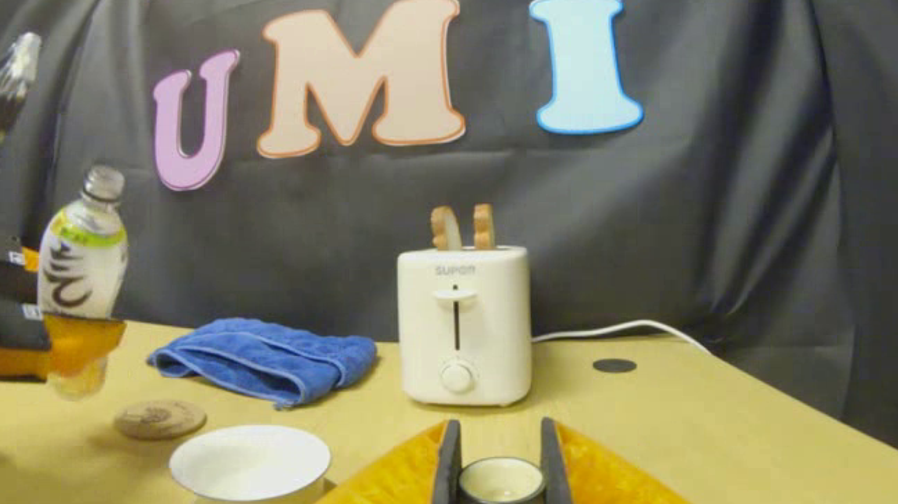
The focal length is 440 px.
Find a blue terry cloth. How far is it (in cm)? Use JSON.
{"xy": [273, 362], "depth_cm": 41.8}
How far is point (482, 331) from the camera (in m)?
0.400
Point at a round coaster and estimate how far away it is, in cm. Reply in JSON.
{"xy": [155, 420], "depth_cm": 28.0}
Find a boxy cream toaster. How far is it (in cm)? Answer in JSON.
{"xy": [464, 285], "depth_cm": 39.9}
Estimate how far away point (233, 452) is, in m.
0.177
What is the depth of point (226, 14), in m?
0.688
